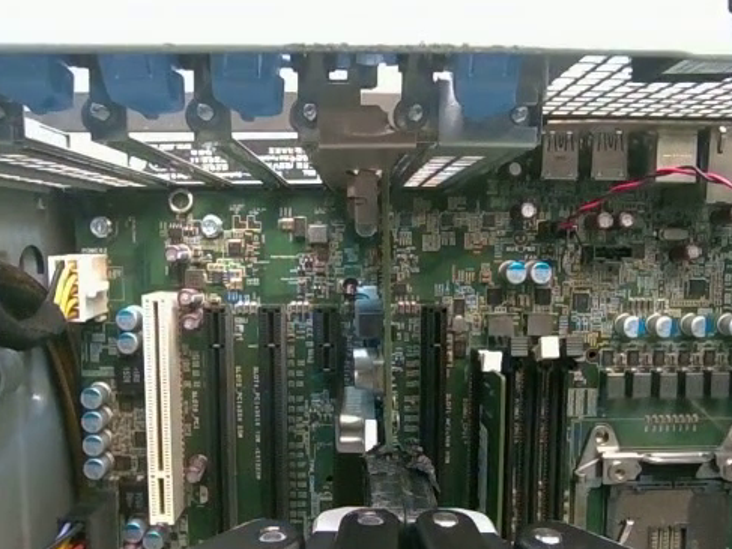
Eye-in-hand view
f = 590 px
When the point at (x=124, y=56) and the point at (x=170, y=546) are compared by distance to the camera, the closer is the point at (x=124, y=56).
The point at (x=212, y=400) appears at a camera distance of 227 millimeters.
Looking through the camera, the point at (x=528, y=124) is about 117 millimeters away.
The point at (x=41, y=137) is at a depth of 123 millimeters.
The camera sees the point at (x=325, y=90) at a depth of 114 millimeters.
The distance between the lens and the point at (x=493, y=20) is 75 millimeters.
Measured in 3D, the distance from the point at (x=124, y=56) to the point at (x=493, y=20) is 61 millimeters.
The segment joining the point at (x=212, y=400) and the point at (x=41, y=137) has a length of 130 millimeters.
